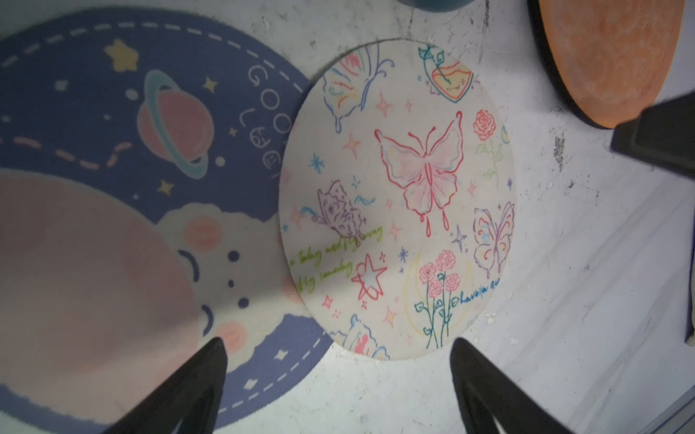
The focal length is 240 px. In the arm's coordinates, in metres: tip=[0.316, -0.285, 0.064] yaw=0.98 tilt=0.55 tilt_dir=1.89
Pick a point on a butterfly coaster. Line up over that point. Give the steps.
Butterfly coaster: pixel (399, 193)
Where the gripper would land: (317, 309)
Error right in the picture: about 0.051 m
Error up in the picture: about 0.061 m
Picture right, in the arm's axes = (cos(yaw), sin(yaw)) = (cos(0.98), sin(0.98)) = (0.557, 0.830)
Picture up, in the arm's axes = (-sin(yaw), cos(yaw)) = (-0.830, 0.557)
Move = error right * picture right + error up * picture up = 0.051 * (0.557, 0.830) + 0.061 * (-0.830, 0.557) = (-0.022, 0.076) m
New position = tip + move = (0.316, -0.285) + (-0.022, 0.076) = (0.294, -0.209) m
Distance to move = sqrt((-0.022)^2 + 0.076^2) = 0.079 m
Lined up already (within 0.02 m)? 0.079 >= 0.02, so no
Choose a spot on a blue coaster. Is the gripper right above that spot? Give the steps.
Blue coaster: pixel (150, 104)
Where the gripper would land: (317, 309)
Error right in the picture: about -0.071 m
Error up in the picture: about 0.093 m
Picture right, in the arm's axes = (cos(yaw), sin(yaw)) = (cos(0.98), sin(0.98)) = (0.557, 0.830)
Picture up, in the arm's axes = (-sin(yaw), cos(yaw)) = (-0.830, 0.557)
Move = error right * picture right + error up * picture up = -0.071 * (0.557, 0.830) + 0.093 * (-0.830, 0.557) = (-0.117, -0.007) m
New position = tip + move = (0.316, -0.285) + (-0.117, -0.007) = (0.199, -0.292) m
Distance to move = sqrt((-0.117)^2 + (-0.007)^2) = 0.117 m
Lined up (within 0.02 m)? 0.117 >= 0.02, so no
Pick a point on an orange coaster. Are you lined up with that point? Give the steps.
Orange coaster: pixel (611, 39)
Where the gripper would land: (317, 309)
Error right in the picture: about 0.247 m
Error up in the picture: about 0.180 m
Picture right, in the arm's axes = (cos(yaw), sin(yaw)) = (cos(0.98), sin(0.98)) = (0.557, 0.830)
Picture up, in the arm's axes = (-sin(yaw), cos(yaw)) = (-0.830, 0.557)
Move = error right * picture right + error up * picture up = 0.247 * (0.557, 0.830) + 0.180 * (-0.830, 0.557) = (-0.012, 0.305) m
New position = tip + move = (0.316, -0.285) + (-0.012, 0.305) = (0.304, 0.020) m
Distance to move = sqrt((-0.012)^2 + 0.305^2) = 0.305 m
Lined up (within 0.02 m)? 0.305 >= 0.02, so no
